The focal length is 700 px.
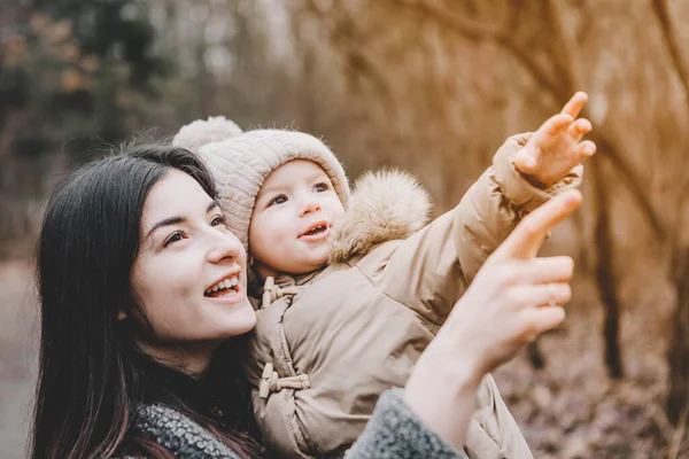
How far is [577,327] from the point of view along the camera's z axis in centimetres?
1136

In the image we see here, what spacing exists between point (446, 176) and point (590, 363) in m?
4.86

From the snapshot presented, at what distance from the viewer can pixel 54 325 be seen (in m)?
2.23

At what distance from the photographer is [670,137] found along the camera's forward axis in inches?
329

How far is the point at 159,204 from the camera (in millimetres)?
2152

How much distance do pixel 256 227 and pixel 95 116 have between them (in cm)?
1383

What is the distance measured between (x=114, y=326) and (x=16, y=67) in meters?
14.4

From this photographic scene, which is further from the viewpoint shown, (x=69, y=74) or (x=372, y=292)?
(x=69, y=74)

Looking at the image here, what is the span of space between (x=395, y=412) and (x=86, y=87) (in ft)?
40.5

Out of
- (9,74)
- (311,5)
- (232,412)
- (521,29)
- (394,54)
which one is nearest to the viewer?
(232,412)

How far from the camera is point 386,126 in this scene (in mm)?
15008

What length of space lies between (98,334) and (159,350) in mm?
206

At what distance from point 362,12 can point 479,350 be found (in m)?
11.1

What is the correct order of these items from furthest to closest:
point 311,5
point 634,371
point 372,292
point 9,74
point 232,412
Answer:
point 9,74
point 311,5
point 634,371
point 232,412
point 372,292

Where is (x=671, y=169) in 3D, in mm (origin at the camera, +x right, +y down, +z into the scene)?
(3227, -596, 6957)

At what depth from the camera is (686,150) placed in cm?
548

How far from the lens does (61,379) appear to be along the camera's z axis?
87.3 inches

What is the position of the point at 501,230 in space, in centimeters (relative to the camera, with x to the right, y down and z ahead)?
(34, 0, 154)

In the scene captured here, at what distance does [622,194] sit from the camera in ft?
35.4

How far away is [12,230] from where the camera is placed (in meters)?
22.0

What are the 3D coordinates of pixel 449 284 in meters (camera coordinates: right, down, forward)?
(0.26, 0.13, 1.73)

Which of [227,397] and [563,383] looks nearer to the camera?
[227,397]

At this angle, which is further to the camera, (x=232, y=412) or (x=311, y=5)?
(x=311, y=5)
